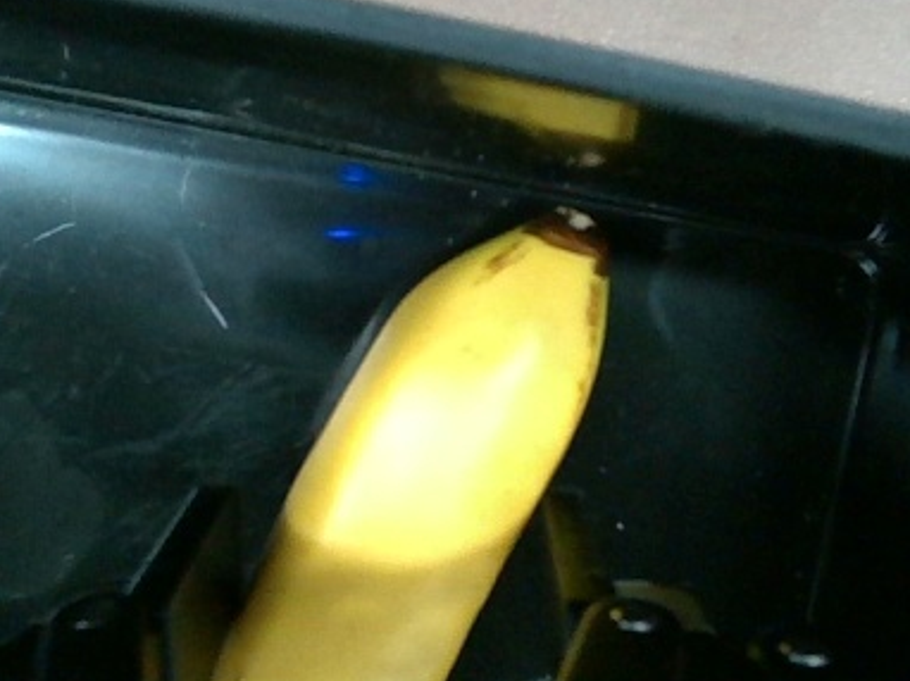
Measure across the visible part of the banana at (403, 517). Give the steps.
True span: about 3.6 cm
Endpoints: (303, 467), (501, 566)
Apparent span = sqrt((501 - 303)^2 + (566 - 467)^2) = 221 px
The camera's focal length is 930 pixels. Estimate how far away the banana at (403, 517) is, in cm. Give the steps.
Depth = focal length * true span / apparent span = 930 * 3.6 / 221 = 15.1 cm
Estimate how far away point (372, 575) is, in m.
0.141
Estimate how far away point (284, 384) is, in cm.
17.2
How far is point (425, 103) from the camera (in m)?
0.107
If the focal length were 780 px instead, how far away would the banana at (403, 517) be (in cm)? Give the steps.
Depth = focal length * true span / apparent span = 780 * 3.6 / 221 = 12.7 cm
